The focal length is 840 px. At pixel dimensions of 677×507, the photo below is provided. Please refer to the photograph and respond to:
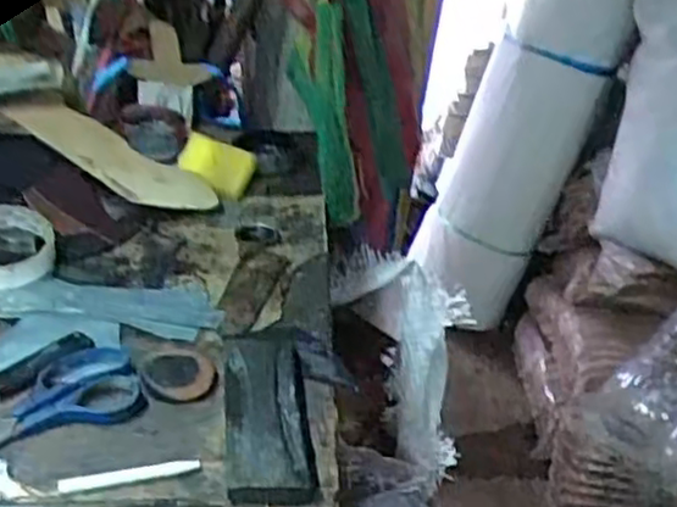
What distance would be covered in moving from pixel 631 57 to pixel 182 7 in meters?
1.143

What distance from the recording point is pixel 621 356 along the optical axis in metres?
1.735

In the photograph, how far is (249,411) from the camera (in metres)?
0.581

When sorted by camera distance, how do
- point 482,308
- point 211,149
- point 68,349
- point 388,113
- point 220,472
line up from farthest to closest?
1. point 482,308
2. point 388,113
3. point 211,149
4. point 68,349
5. point 220,472

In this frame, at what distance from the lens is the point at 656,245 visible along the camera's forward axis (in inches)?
67.18

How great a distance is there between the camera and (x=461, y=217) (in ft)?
7.482

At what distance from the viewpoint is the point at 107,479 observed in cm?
53.0

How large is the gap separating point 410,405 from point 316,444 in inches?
14.68

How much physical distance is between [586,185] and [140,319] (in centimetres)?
143.8

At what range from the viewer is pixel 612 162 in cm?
179.3

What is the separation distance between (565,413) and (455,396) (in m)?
0.292

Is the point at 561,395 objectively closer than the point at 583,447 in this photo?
No

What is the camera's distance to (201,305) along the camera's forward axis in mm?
742

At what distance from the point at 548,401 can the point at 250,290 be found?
1182mm

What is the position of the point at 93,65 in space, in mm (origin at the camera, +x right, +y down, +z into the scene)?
(-280, -216, 979)

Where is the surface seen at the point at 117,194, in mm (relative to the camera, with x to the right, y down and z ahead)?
(-217, -58, 839)

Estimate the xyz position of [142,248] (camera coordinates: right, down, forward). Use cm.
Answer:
(-18.5, -0.5, 80.3)

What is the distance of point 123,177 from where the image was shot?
0.856m

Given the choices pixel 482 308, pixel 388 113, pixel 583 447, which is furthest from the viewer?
pixel 482 308

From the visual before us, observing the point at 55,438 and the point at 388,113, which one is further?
the point at 388,113

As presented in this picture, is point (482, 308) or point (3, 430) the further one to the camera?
point (482, 308)

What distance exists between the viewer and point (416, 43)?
1041mm

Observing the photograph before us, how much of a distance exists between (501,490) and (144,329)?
3.966 ft
